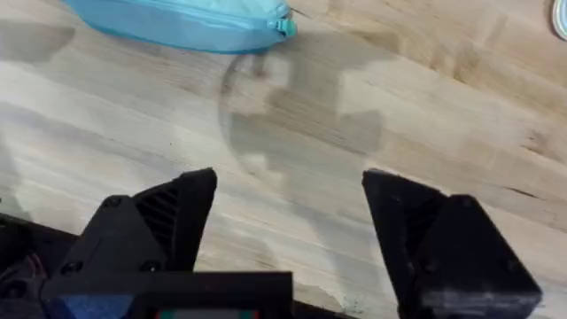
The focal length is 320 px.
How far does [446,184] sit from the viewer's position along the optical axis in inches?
17.91

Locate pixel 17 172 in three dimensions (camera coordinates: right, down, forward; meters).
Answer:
(-0.349, 0.023, 0.418)

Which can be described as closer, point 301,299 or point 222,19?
point 222,19

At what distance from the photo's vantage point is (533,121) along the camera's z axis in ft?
1.431

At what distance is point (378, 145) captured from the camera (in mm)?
434

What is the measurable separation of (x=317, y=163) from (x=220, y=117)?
14.2 centimetres

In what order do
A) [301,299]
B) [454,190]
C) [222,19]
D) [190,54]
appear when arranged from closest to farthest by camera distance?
[222,19], [190,54], [454,190], [301,299]

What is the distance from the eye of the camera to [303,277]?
0.484 metres

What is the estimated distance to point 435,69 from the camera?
0.411m

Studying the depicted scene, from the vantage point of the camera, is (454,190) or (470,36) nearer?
(470,36)

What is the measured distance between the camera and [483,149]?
1.454ft

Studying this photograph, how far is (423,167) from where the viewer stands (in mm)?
446

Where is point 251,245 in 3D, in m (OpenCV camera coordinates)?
(-0.052, 0.130, 0.465)

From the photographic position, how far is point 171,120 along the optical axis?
411mm

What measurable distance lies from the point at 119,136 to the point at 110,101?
4.5 centimetres

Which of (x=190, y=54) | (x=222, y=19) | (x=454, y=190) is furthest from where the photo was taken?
(x=454, y=190)

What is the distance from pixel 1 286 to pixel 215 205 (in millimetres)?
314

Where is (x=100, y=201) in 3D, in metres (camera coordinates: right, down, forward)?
(-0.251, 0.063, 0.435)

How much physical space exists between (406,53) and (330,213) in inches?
9.20

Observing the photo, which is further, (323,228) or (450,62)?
(323,228)

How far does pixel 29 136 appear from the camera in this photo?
0.406m

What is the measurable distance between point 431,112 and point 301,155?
0.180 m

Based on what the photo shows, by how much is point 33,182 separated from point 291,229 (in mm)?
348
